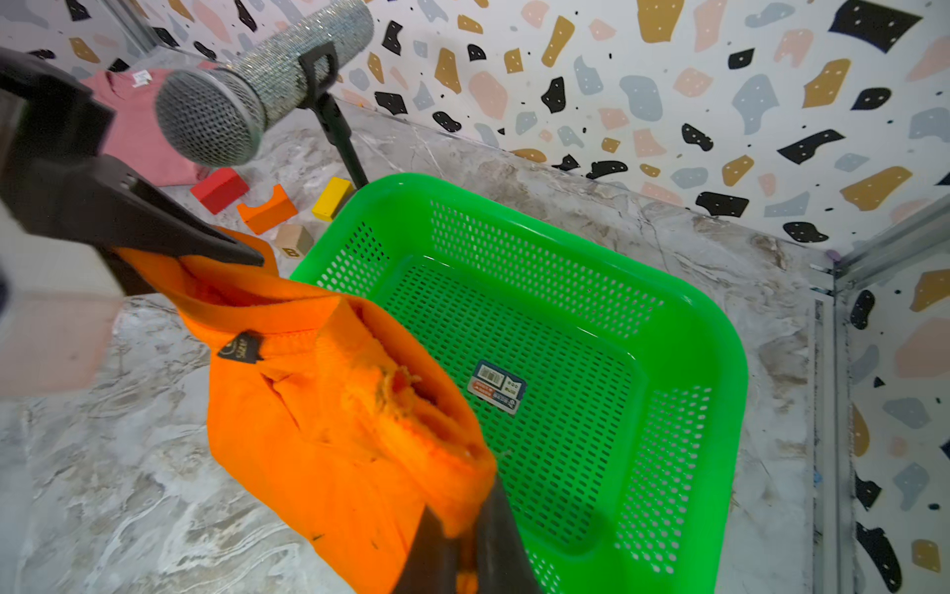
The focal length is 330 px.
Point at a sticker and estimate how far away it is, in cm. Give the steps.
Pixel: (496, 386)
Endpoints: (473, 374), (522, 399)
Apparent span = √((522 - 473)² + (399 - 374)²) = 55 px
True span ≈ 5.5 cm
Depth = focal length × true span / apparent span = 330 × 5.5 / 55 = 33.0 cm
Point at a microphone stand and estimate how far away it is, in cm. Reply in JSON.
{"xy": [334, 122], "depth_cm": 30.6}
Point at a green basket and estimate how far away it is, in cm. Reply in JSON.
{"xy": [615, 448], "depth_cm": 32.2}
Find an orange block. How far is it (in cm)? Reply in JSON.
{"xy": [262, 217], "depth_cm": 42.6}
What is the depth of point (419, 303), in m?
0.389
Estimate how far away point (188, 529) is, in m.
0.309
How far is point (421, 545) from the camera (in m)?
0.066
